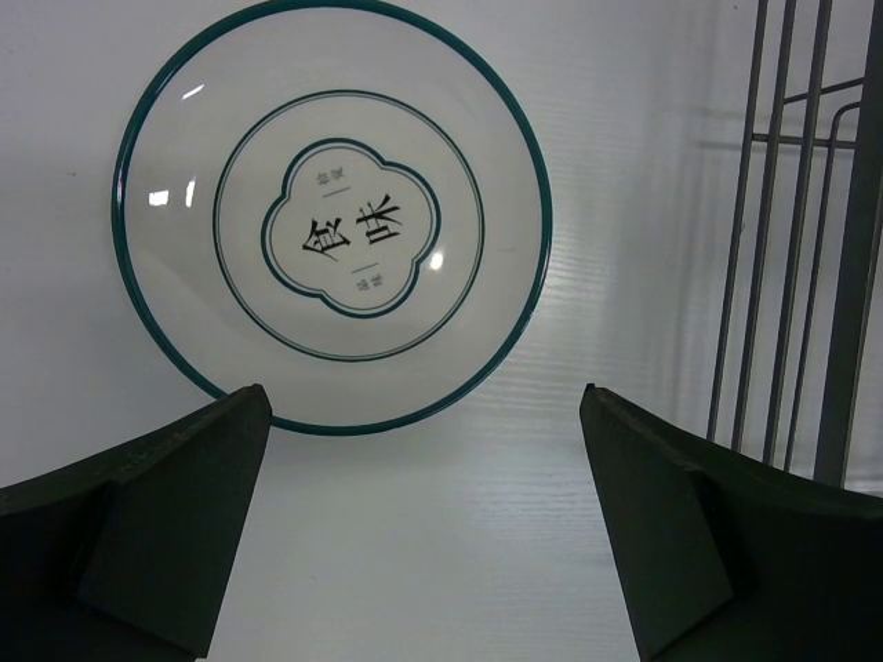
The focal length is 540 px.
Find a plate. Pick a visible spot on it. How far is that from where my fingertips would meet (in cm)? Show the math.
Where the fingertips would meet: at (422, 399), depth ~ 14.9 cm
Plate: at (333, 203), depth ~ 23.3 cm
Ahead = object depth - fingertip depth = 23.3 - 14.9 = 8.4 cm
Right of the fingertips ~ -4.2 cm
Down from the fingertips ~ -7.4 cm
Distance = sqrt(ahead**2 + right**2 + down**2) = sqrt(8.4**2 + (-4.2)**2 + (-7.4)**2) = 12.0 cm
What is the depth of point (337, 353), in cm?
24.2
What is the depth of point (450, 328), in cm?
24.5
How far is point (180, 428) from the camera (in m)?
0.109
